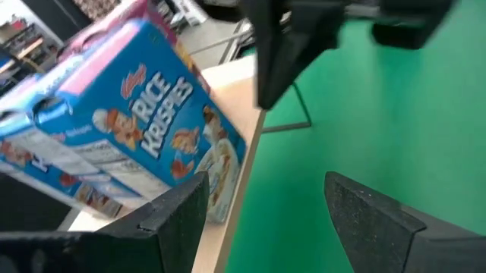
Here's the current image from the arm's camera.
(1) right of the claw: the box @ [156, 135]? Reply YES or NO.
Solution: NO
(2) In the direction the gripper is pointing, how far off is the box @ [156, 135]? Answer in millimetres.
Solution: 28 mm
